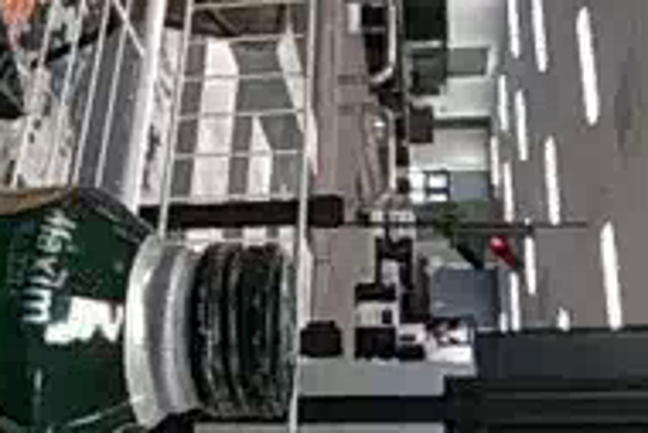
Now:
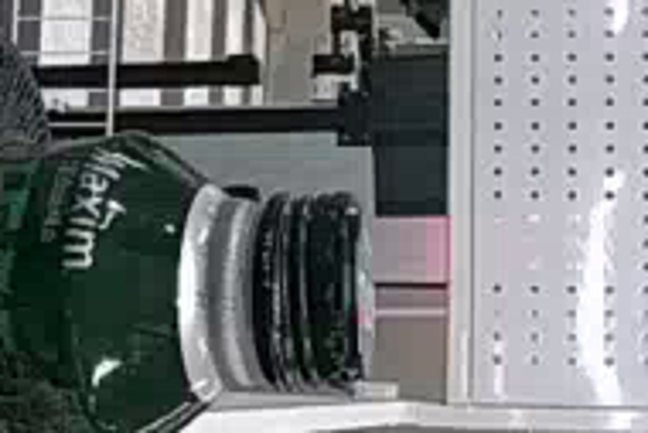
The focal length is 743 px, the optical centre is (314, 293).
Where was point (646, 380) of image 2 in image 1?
out of view
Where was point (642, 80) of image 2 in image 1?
out of view
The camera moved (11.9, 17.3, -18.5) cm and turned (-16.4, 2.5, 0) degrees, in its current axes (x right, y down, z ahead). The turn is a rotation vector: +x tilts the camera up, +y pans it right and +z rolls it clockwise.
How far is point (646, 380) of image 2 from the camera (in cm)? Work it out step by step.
In image 1: out of view, so can't triangulate
Depth ≈ 48.5 cm
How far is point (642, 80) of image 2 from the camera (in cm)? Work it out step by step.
In image 1: out of view, so can't triangulate
Depth ≈ 50.2 cm
